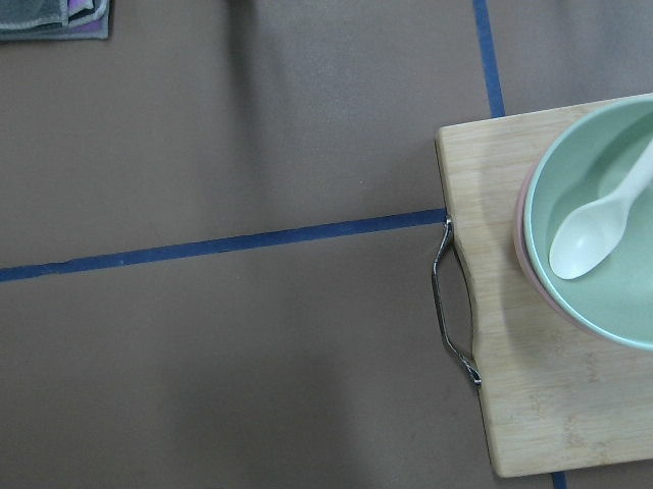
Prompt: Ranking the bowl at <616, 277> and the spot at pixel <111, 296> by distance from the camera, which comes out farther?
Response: the spot at pixel <111, 296>

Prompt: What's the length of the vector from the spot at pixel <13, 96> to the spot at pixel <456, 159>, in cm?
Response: about 34.4 cm

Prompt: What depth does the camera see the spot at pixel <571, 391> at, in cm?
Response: about 31.0 cm

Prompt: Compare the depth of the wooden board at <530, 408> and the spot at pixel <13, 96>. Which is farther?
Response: the spot at pixel <13, 96>

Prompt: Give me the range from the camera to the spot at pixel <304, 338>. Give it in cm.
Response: about 33.9 cm

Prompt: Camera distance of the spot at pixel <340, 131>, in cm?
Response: about 35.1 cm

